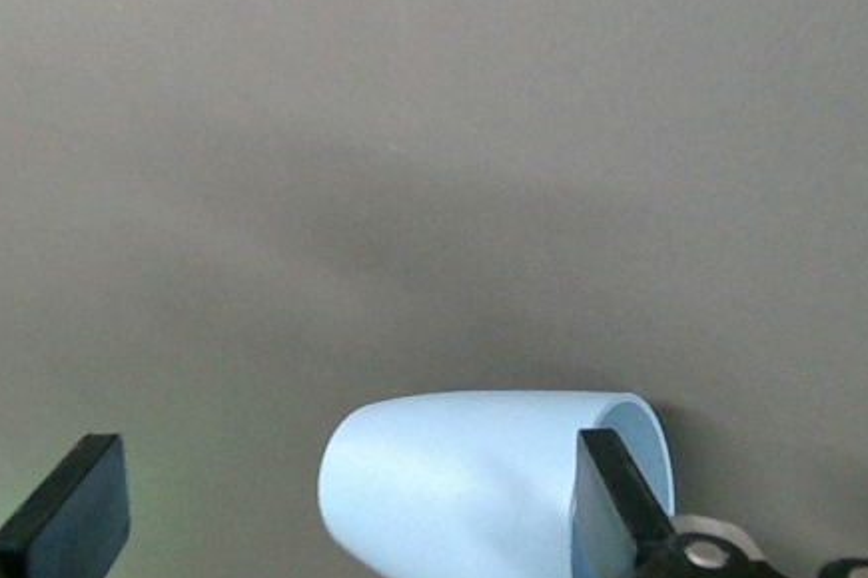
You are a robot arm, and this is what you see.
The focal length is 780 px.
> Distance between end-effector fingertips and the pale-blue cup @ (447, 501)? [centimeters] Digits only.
6.6
